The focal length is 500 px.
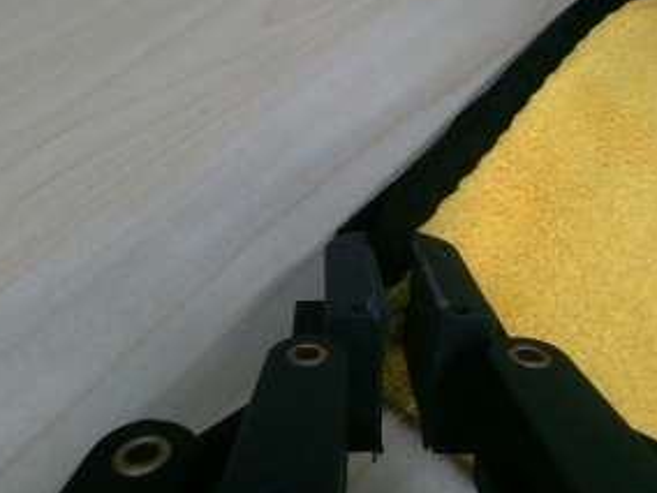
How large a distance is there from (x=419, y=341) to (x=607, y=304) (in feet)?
0.140

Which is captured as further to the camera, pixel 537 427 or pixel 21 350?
pixel 21 350

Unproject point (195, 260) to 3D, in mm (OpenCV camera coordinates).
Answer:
(-31, 3, 117)

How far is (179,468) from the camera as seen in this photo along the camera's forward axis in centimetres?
5.6

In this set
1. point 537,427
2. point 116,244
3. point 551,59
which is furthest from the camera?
point 551,59

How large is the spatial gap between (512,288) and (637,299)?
0.026 m

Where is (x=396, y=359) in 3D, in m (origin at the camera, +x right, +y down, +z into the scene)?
(0.013, 0.021, 0.093)

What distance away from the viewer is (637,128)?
12.6 cm

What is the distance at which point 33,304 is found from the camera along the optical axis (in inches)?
4.32

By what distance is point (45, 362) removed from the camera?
0.346 feet

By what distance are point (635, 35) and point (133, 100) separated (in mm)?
146

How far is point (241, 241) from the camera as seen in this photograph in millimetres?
119

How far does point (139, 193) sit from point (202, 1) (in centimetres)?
6.6

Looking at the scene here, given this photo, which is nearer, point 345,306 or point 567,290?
point 345,306

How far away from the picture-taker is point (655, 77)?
0.448ft

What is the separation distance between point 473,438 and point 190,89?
11.0 centimetres

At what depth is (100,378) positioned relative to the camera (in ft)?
0.344

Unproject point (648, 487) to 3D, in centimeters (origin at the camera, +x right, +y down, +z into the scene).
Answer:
(3.2, 2.4, 4.9)

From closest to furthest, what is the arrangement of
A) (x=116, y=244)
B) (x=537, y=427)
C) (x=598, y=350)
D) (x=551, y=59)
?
(x=537, y=427)
(x=598, y=350)
(x=116, y=244)
(x=551, y=59)

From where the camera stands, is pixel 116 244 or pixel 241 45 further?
pixel 241 45

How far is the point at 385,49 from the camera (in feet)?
0.481

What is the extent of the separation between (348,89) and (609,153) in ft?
0.229

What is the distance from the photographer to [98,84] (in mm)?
134
